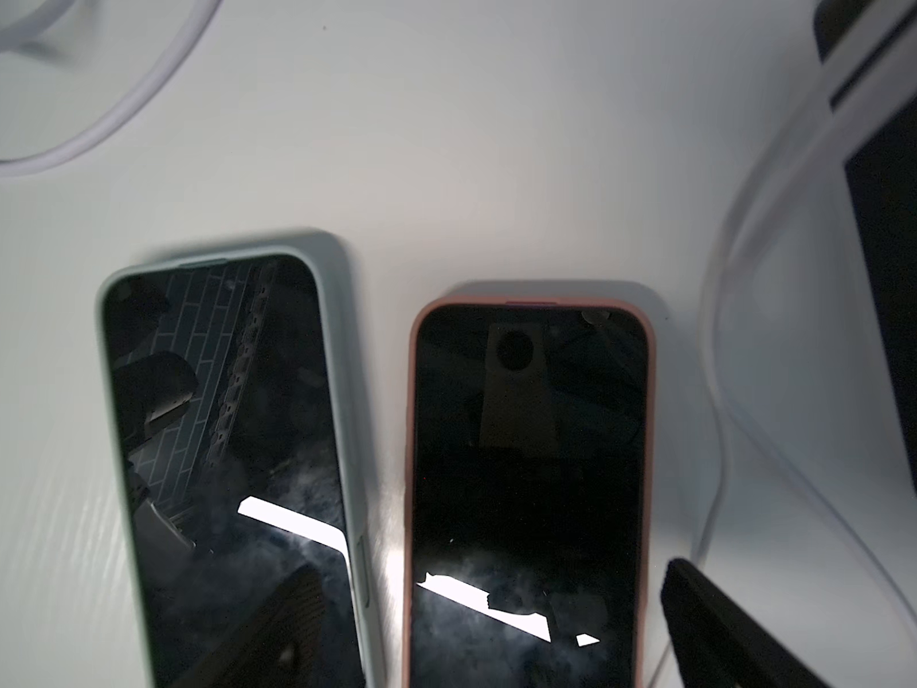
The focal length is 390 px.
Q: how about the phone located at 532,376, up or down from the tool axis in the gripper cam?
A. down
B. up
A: B
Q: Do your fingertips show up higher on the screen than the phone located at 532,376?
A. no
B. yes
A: A
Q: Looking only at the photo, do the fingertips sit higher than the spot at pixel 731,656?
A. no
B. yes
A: B
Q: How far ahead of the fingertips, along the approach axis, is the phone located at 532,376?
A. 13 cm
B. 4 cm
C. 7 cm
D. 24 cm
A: B
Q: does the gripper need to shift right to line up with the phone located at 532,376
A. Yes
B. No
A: A
